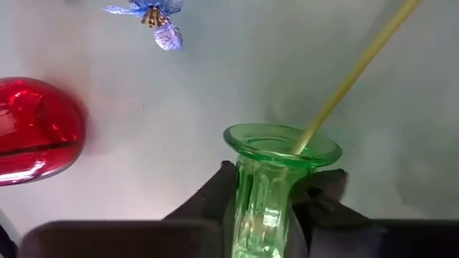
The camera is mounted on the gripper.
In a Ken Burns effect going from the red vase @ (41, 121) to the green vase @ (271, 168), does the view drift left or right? right
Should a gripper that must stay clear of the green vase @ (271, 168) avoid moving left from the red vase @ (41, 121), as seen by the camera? no
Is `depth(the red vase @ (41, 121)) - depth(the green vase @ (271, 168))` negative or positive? positive
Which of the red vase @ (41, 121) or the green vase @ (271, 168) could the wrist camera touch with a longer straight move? the red vase
